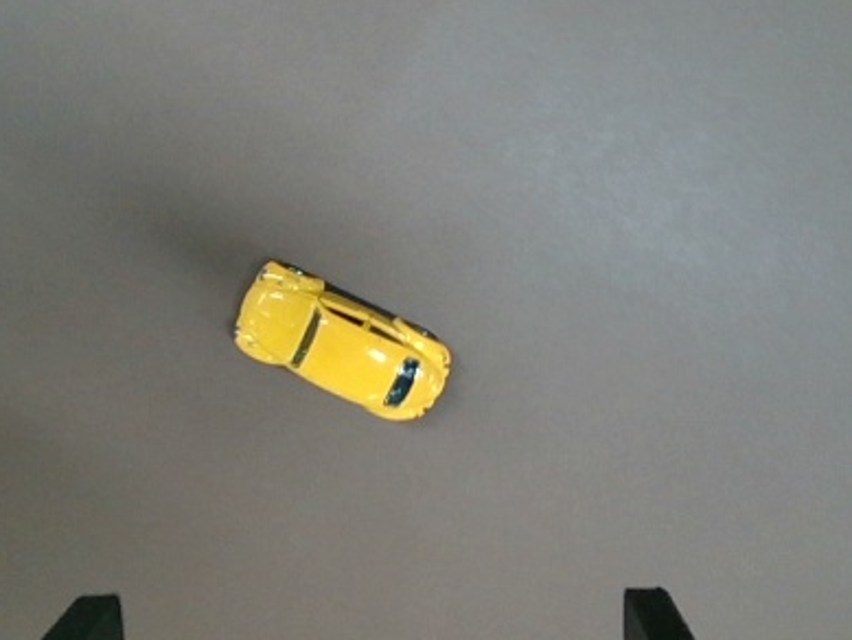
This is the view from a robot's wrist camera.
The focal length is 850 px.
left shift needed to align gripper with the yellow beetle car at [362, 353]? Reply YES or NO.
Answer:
YES
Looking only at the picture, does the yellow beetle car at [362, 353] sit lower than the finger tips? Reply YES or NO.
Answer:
NO
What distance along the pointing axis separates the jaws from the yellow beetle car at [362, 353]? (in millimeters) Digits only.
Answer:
227
